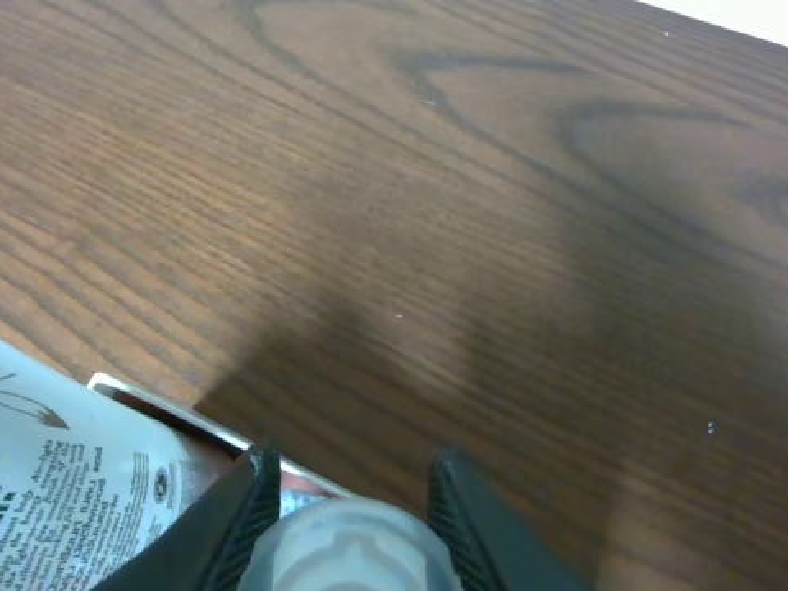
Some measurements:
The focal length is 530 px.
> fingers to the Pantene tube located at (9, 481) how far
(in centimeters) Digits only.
5.5
